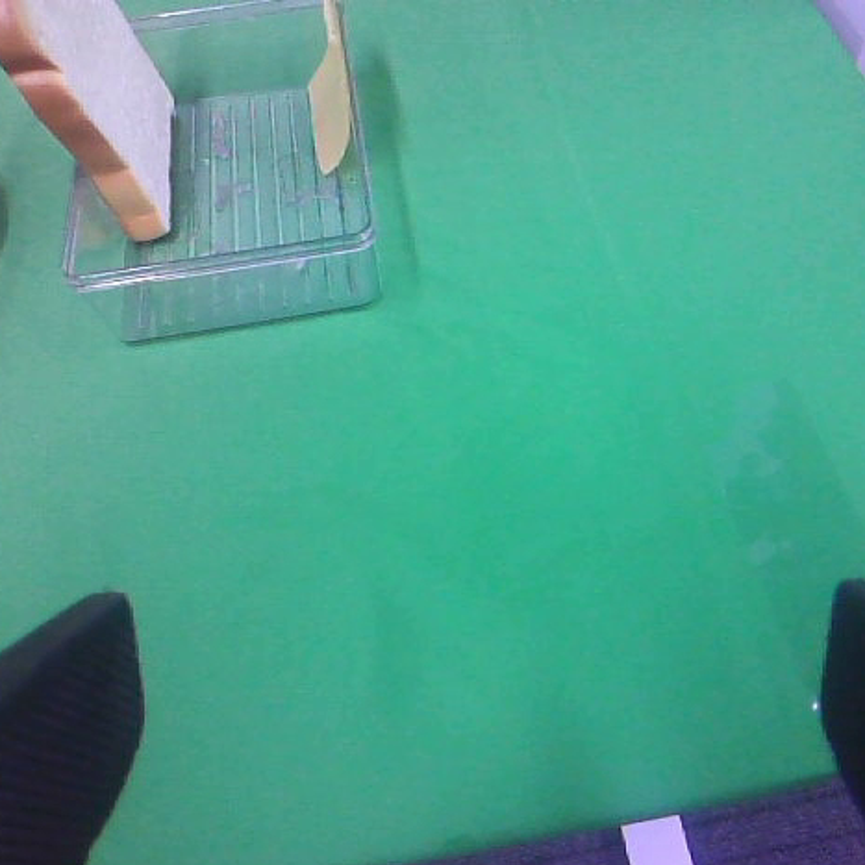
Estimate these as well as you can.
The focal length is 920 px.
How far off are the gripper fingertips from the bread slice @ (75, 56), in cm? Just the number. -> 37.0
